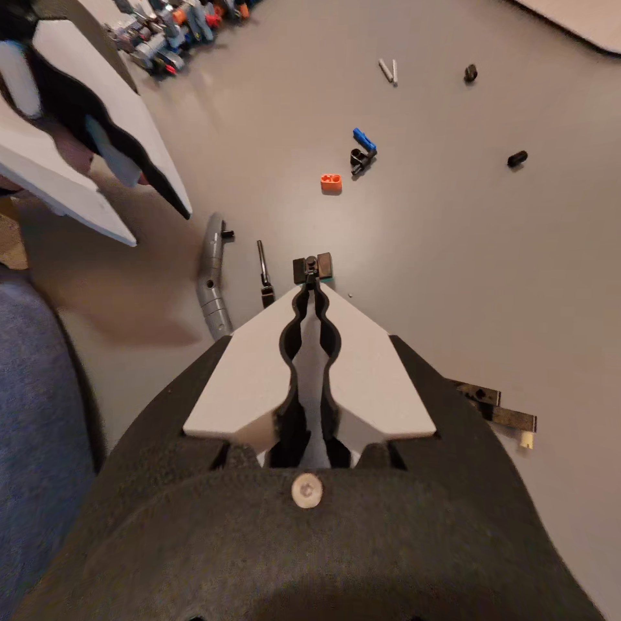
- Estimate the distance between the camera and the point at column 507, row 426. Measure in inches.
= 5.5
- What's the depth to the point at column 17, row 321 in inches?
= 6.6
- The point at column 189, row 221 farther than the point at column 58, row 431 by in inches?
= 2.1
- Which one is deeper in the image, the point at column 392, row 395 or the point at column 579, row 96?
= point at column 579, row 96
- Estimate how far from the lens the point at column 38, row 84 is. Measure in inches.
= 5.4
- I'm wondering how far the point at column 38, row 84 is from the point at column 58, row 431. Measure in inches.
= 7.4
